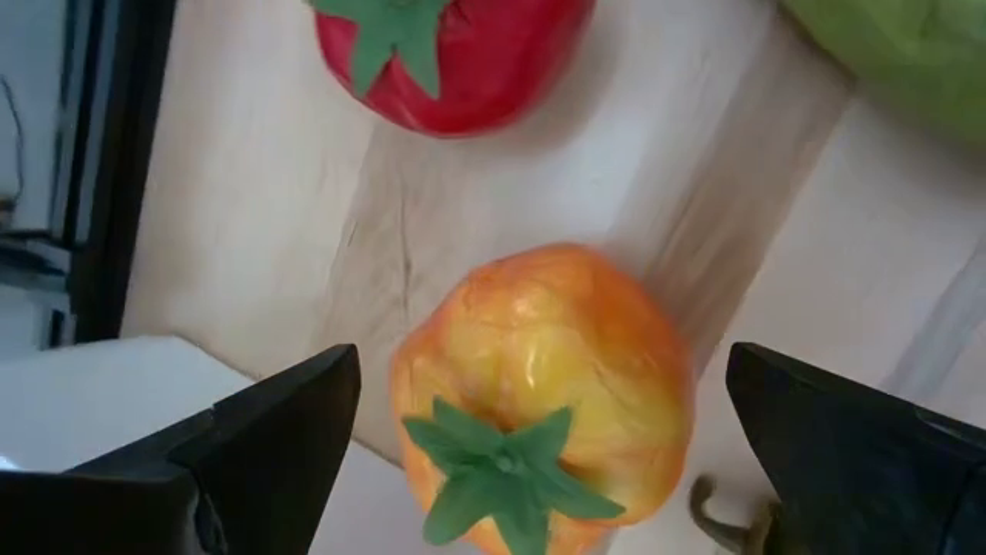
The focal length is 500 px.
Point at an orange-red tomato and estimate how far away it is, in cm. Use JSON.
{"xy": [539, 392], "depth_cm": 10.8}
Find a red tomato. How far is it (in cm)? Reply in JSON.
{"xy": [455, 54], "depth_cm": 11.0}
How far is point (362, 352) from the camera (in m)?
0.19
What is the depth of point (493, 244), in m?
0.17
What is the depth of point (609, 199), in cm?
15.2
